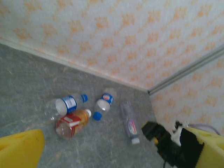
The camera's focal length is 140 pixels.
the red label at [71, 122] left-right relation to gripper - left
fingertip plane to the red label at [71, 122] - 0.235 m
